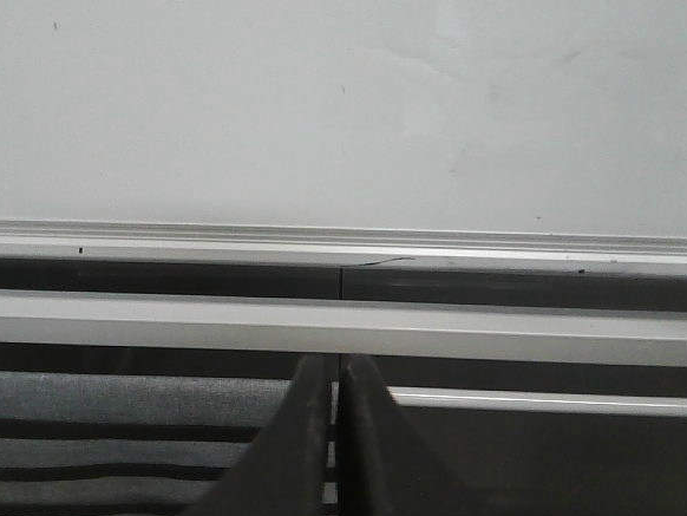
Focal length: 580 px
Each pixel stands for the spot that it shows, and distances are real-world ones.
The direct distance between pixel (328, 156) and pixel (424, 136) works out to 0.039 metres.
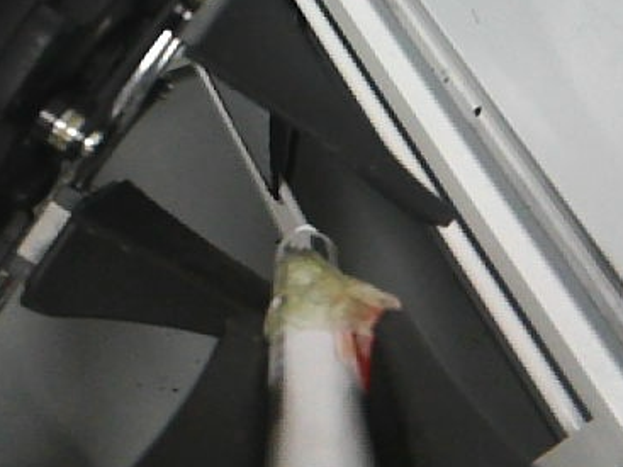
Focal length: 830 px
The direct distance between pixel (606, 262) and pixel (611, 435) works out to 0.079 metres.
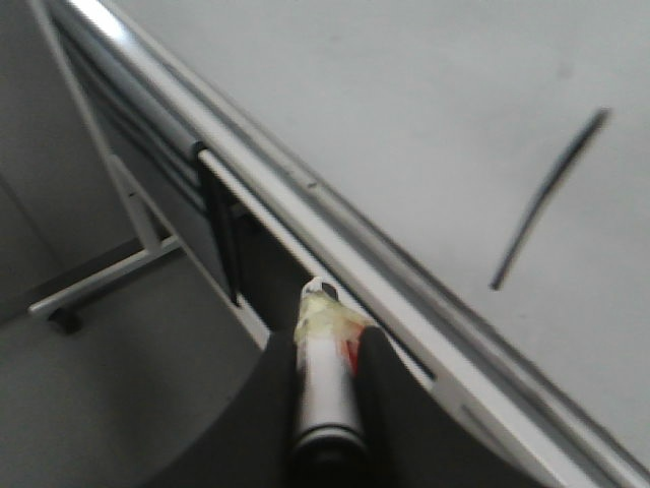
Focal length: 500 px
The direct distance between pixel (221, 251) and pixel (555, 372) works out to 0.443 metres.
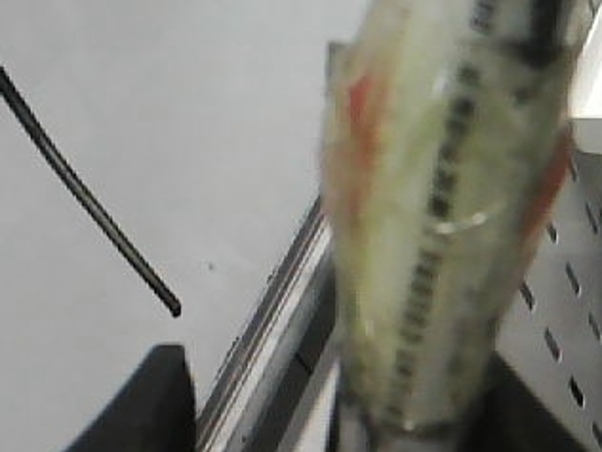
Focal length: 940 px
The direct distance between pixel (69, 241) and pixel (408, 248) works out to 0.143 metres.
